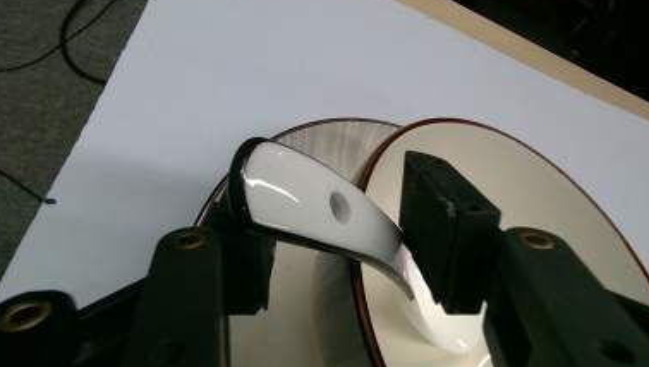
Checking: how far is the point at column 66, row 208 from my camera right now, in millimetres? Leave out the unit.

129

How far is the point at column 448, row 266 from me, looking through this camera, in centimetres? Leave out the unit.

7.9

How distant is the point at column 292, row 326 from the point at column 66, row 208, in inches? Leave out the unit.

3.6

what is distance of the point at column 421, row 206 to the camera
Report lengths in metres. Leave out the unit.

0.088

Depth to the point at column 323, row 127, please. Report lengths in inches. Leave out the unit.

6.2

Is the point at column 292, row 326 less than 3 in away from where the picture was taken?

no

